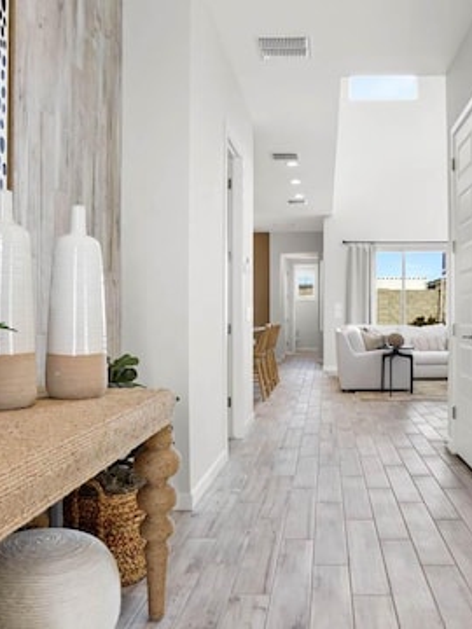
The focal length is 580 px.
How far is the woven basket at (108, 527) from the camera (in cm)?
198.0
